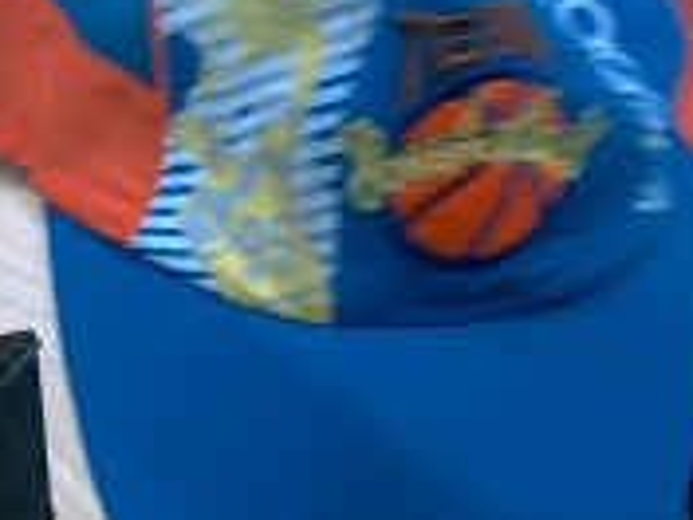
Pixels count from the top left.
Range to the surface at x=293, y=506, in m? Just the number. 0.164
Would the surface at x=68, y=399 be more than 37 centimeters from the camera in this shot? no
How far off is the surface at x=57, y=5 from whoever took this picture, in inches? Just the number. 6.7
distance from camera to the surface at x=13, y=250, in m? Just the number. 0.186
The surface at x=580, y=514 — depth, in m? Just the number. 0.172
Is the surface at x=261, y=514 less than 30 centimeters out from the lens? yes
